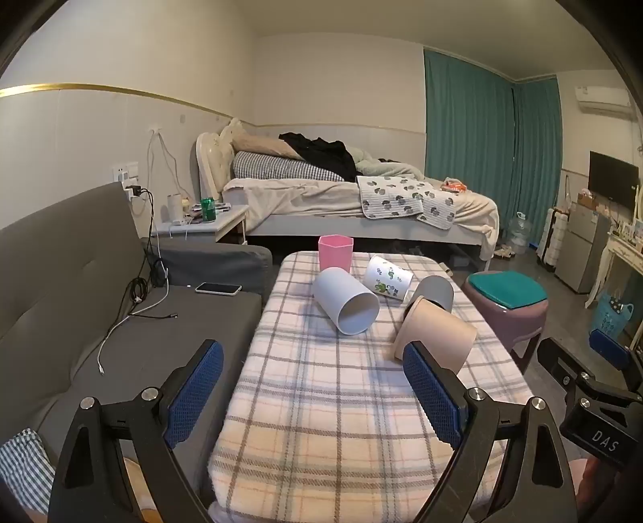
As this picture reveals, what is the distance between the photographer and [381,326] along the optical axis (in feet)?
1.21

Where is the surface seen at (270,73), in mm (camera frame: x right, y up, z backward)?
(-494, 2407, -2200)

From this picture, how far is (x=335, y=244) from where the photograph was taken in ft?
1.53

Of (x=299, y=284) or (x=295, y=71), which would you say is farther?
(x=295, y=71)

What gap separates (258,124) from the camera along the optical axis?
2.51 m

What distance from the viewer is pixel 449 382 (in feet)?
0.24

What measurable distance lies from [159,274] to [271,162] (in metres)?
1.13

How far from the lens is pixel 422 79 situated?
6.959 feet

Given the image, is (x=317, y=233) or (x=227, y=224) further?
(x=317, y=233)

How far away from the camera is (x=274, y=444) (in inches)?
7.77

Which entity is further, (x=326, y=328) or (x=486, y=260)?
(x=486, y=260)

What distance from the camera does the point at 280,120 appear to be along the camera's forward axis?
2494 millimetres

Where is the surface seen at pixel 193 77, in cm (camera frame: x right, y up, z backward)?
(-77.5, 129.1, -109.2)

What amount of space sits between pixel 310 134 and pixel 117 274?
260.0 cm

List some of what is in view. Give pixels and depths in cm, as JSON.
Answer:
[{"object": "plaid-covered table", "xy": [322, 402], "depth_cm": 24.7}, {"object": "leaf-printed cup", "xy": [388, 278], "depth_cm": 41.5}, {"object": "tan cup", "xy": [436, 334], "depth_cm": 24.8}, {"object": "nightstand", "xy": [205, 225], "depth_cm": 102.4}, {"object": "phone", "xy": [218, 289], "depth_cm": 83.2}, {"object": "grey sofa", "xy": [101, 322], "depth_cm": 54.6}]

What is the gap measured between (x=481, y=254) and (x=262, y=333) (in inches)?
70.12

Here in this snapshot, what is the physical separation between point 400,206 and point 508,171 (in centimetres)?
273.6

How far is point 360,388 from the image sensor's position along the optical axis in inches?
10.35
